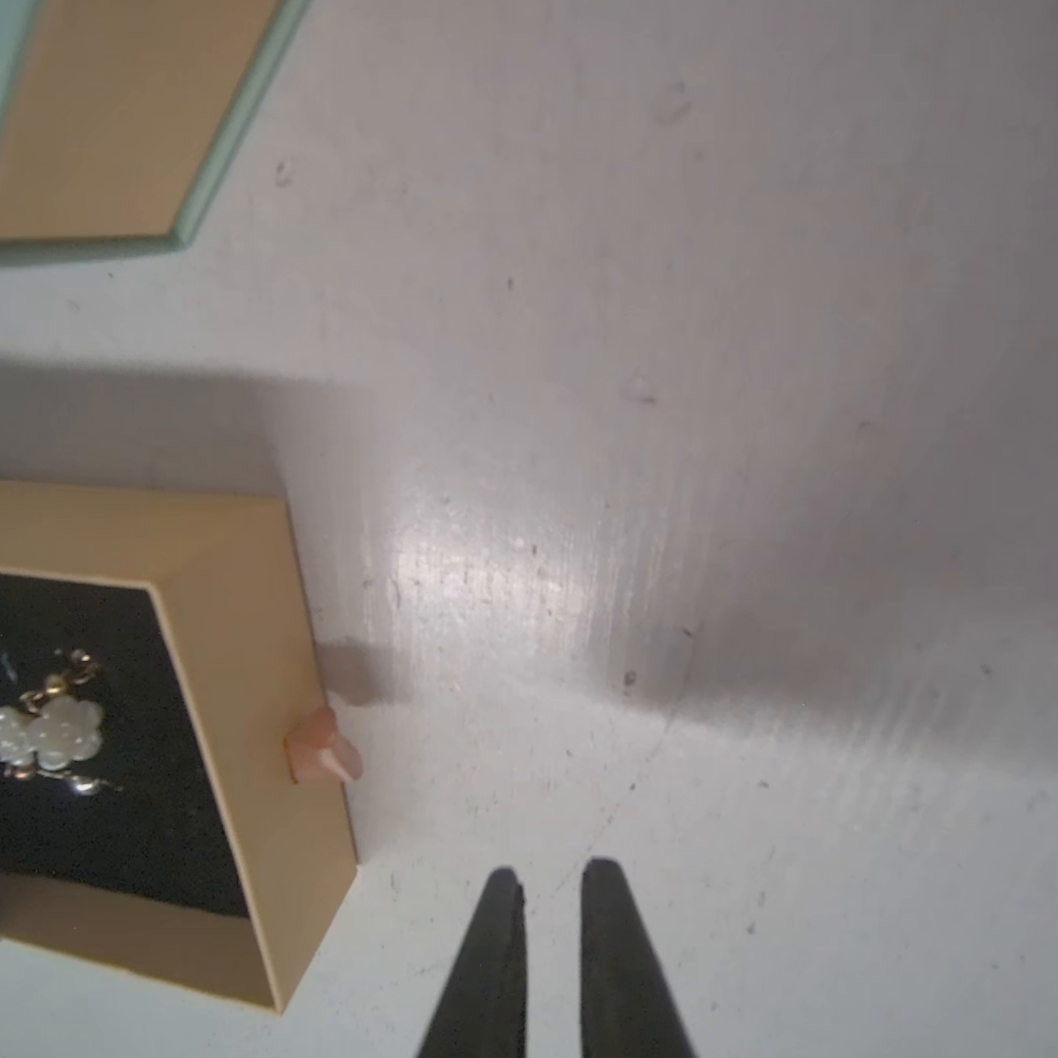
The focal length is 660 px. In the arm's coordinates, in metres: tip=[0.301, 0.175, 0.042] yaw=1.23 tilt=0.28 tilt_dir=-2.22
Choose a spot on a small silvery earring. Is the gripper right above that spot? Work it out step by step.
Small silvery earring: at (43, 733)
Where the gripper would land: (552, 753)
Offset right in the image ≈ -0.100 m
Offset up in the image ≈ -0.005 m, ignoring height (the point only appears above the landing spot because of the viewpoint)
Image right, in the arm's axes = (cos(yaw), sin(yaw)) = (cos(1.23), sin(1.23)) = (0.334, 0.942)
Image up, in the arm's axes = (-sin(yaw), cos(yaw)) = (-0.942, 0.334)
Move = offset right × image right + offset up × image up = -0.100 × (0.334, 0.942) + (-0.005) × (-0.942, 0.334) = (-0.029, -0.096) m
Goal = tip + move = (0.301, 0.175) + (-0.029, -0.096) = (0.272, 0.079) m
Length of the move = √((-0.029)² + (-0.096)²) = 0.100 m
Lined up (within 0.02 m)? 0.100 ≥ 0.02, so no
